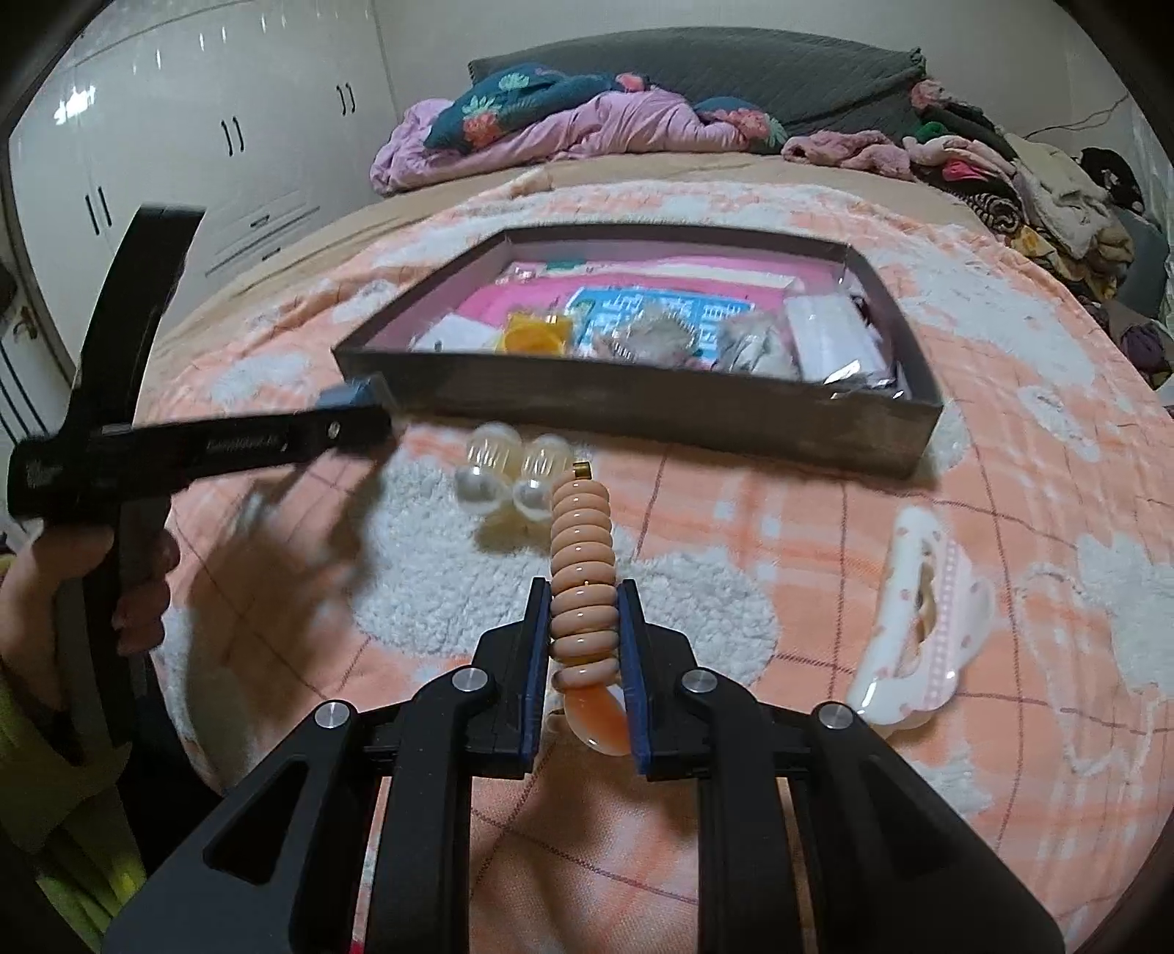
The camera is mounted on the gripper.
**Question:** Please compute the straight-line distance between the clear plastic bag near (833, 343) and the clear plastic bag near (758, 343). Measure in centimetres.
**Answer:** About 4.0 cm

